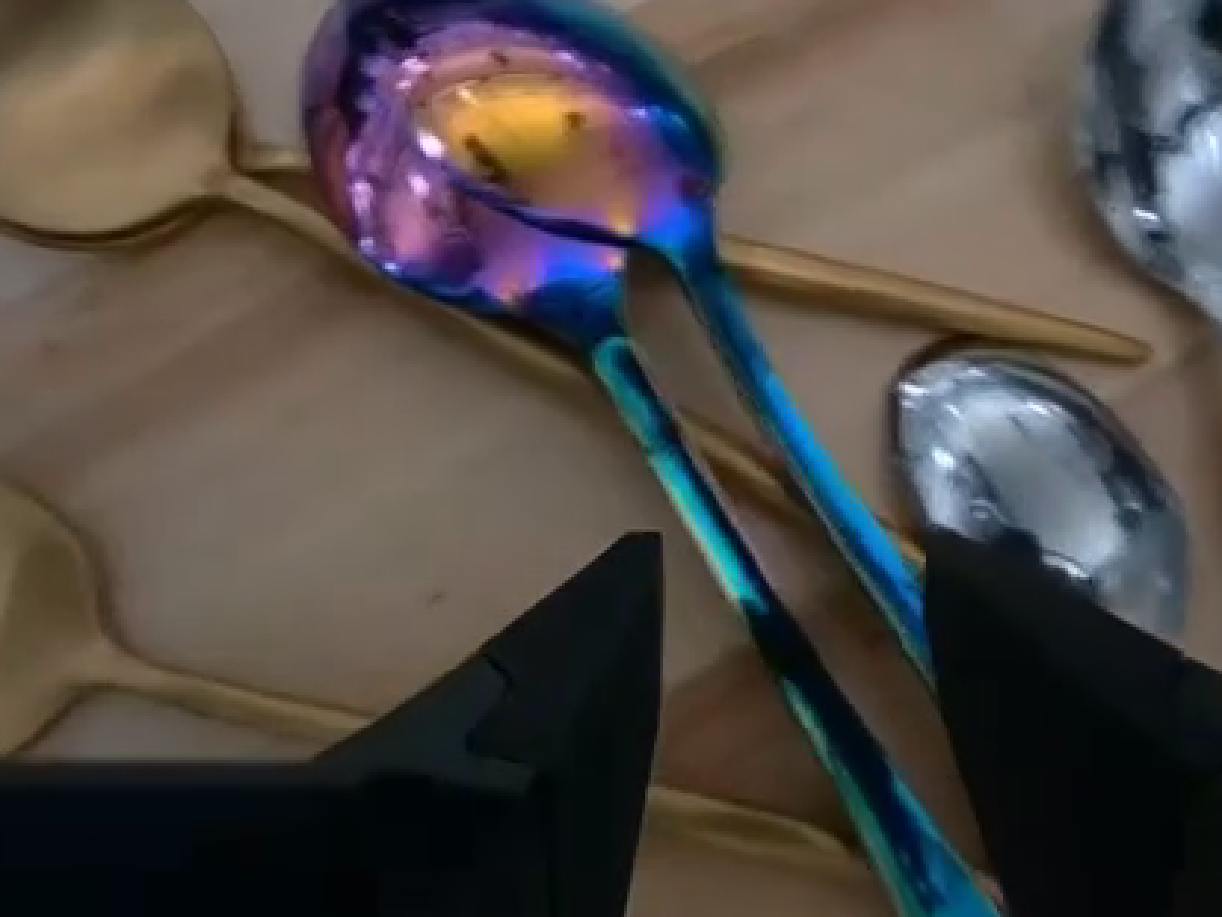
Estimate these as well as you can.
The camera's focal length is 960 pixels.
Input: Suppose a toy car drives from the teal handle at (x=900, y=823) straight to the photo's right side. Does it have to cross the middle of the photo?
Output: no
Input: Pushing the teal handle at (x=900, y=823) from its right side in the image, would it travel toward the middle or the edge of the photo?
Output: the middle
